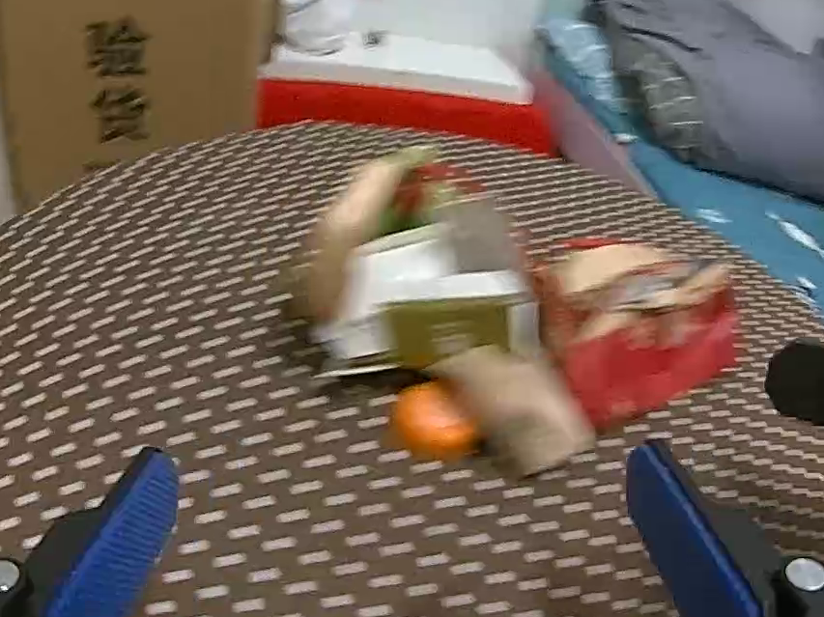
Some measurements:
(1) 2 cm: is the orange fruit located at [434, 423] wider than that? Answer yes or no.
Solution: yes
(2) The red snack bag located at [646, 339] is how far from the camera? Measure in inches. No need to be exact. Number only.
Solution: 9
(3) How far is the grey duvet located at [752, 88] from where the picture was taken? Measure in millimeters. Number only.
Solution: 1130
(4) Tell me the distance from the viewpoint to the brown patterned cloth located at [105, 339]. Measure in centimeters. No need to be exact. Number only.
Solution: 22
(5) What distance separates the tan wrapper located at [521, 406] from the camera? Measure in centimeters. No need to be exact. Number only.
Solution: 20
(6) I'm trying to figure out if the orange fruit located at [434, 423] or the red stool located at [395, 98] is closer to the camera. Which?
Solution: orange fruit
